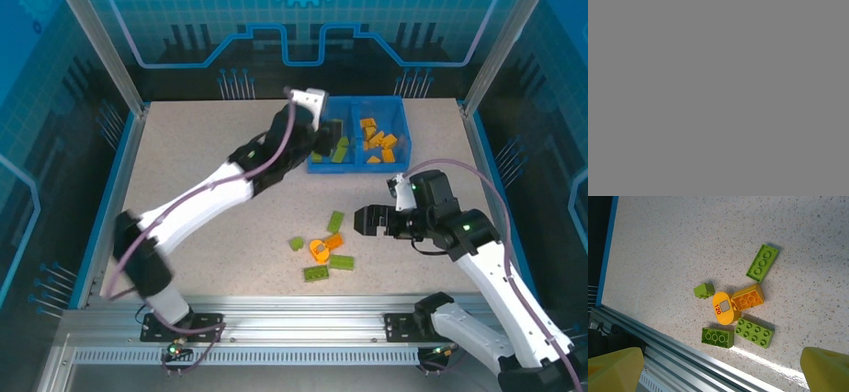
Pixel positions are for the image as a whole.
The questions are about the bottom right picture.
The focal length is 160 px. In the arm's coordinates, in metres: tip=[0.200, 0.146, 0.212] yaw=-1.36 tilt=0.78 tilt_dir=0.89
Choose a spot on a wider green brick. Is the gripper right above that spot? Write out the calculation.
Wider green brick: pixel (754, 332)
Spot straight below the gripper: (786, 327)
Error right in the picture ≈ -0.048 m
Error up in the picture ≈ -0.008 m
Picture right, in the arm's axes = (cos(yaw), sin(yaw)) = (cos(-1.36), sin(-1.36)) = (0.209, -0.978)
Picture up, in the arm's axes = (-sin(yaw), cos(yaw)) = (0.978, 0.209)
Move = error right · picture right + error up · picture up = -0.048 · (0.209, -0.978) + (-0.008) · (0.978, 0.209) = (-0.018, 0.045) m
Target = tip + move = (0.200, 0.146) + (-0.018, 0.045) = (0.182, 0.191) m
Length of the move = √((-0.018)² + 0.045²) = 0.048 m
Lined up (within 0.02 m)? 0.048 ≥ 0.02, so no
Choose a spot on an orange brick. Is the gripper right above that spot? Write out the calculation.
Orange brick: pixel (748, 299)
Spot straight below the gripper: (786, 327)
Error right in the picture ≈ -0.055 m
Error up in the picture ≈ 0.050 m
Picture right, in the arm's axes = (cos(yaw), sin(yaw)) = (cos(-1.36), sin(-1.36)) = (0.209, -0.978)
Picture up, in the arm's axes = (-sin(yaw), cos(yaw)) = (0.978, 0.209)
Move = error right · picture right + error up · picture up = -0.055 · (0.209, -0.978) + 0.050 · (0.978, 0.209) = (0.037, 0.064) m
Target = tip + move = (0.200, 0.146) + (0.037, 0.064) = (0.237, 0.210) m
Length of the move = √(0.037² + 0.064²) = 0.074 m
Lined up (within 0.02 m)? 0.074 ≥ 0.02, so no
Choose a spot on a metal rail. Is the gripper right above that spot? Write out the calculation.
Metal rail: pixel (669, 359)
Spot straight below the gripper: (786, 327)
Error right in the picture ≈ -0.286 m
Error up in the picture ≈ -0.090 m
Picture right, in the arm's axes = (cos(yaw), sin(yaw)) = (cos(-1.36), sin(-1.36)) = (0.209, -0.978)
Picture up, in the arm's axes = (-sin(yaw), cos(yaw)) = (0.978, 0.209)
Move = error right · picture right + error up · picture up = -0.286 · (0.209, -0.978) + (-0.090) · (0.978, 0.209) = (-0.148, 0.261) m
Target = tip + move = (0.200, 0.146) + (-0.148, 0.261) = (0.052, 0.407) m
Length of the move = √((-0.148)² + 0.261²) = 0.300 m
Lined up (within 0.02 m)? 0.300 ≥ 0.02, so no
